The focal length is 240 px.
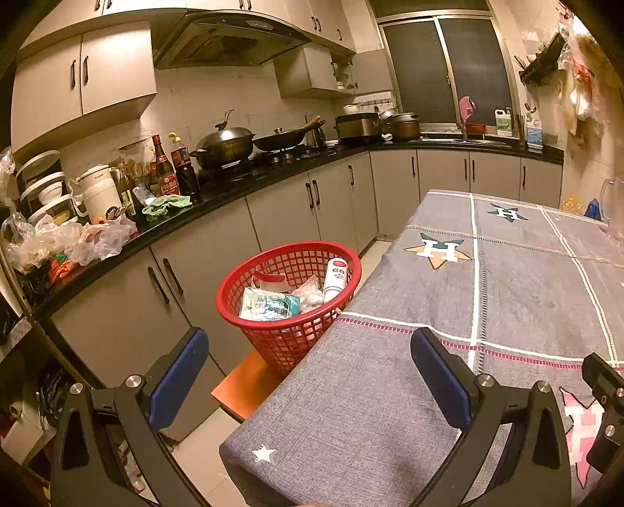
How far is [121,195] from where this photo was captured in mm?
658

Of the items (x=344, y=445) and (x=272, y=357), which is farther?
(x=272, y=357)

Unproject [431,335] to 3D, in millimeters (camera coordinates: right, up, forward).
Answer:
(54, -34, 93)

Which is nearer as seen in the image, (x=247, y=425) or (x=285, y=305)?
(x=247, y=425)

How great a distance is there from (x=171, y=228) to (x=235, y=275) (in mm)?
395

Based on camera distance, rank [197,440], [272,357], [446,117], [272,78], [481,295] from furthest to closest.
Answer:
[446,117], [272,78], [197,440], [272,357], [481,295]

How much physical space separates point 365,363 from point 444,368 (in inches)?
4.91

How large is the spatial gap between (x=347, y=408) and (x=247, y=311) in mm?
181

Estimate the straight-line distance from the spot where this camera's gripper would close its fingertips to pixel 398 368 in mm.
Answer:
102

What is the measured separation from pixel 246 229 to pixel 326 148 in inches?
39.78

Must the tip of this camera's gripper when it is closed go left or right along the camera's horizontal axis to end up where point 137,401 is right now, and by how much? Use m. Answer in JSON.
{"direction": "left", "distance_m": 0.055}

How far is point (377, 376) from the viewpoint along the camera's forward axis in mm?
172

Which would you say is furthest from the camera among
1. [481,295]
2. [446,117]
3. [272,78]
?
[446,117]

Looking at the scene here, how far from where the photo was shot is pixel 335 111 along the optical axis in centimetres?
201.6

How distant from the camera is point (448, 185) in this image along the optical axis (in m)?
1.34

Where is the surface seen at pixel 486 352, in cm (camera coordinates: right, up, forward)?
(15.8, -8.4, 15.9)

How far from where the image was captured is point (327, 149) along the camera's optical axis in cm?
146.3

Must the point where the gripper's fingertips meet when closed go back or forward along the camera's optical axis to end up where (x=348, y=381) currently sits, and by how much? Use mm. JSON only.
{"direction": "forward", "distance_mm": 44}

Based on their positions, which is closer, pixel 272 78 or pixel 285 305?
pixel 285 305

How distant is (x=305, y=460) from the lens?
120 millimetres

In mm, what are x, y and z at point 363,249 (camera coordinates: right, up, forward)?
(392, 71, 1713)

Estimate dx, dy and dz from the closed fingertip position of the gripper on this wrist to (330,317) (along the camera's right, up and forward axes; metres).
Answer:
(0.023, -0.030, 0.129)

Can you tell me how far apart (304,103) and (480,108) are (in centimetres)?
150.4

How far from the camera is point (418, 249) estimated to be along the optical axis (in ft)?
1.07

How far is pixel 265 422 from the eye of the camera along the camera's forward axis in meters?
0.15

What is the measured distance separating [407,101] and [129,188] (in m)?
2.15

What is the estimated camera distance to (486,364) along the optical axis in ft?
0.49
